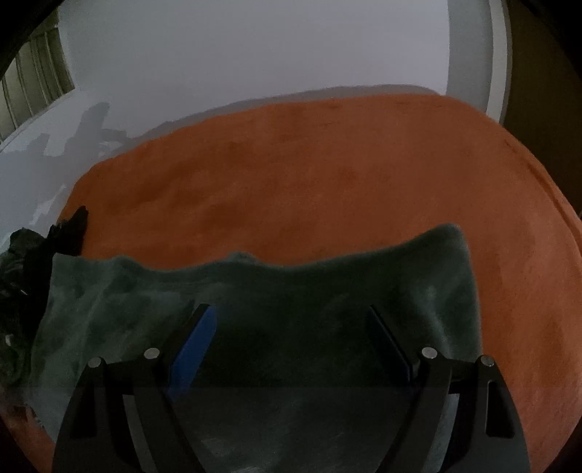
Can you see whether point <431, 102> or point <401, 198> is farther from the camera? Reply in plain English.
Point <431, 102> is more distant.

Seen from the camera, which is farther off, the orange blanket at <327, 175> or the white wall at <255, 55>? Reply in plain English.
That's the white wall.

How far apart are point <167, 225> and point <293, 92> in real space, point to point? Reply in plain English.
Around 59.7 centimetres, point to point.

What's the distance to point <403, 70> from the camera position? Reply in plain English.
The camera is 53.3 centimetres from point <403, 70>.

distance from the white wall at <255, 55> to the orange blanket at <327, 175>? Reply in plain English.
Around 54.2 centimetres.

Is the camera closer to point <363, 225> than to point <293, 92>? Answer yes or no.
yes

Check: point <404, 174> nearer than 20 centimetres to camera? Answer yes or no.
no

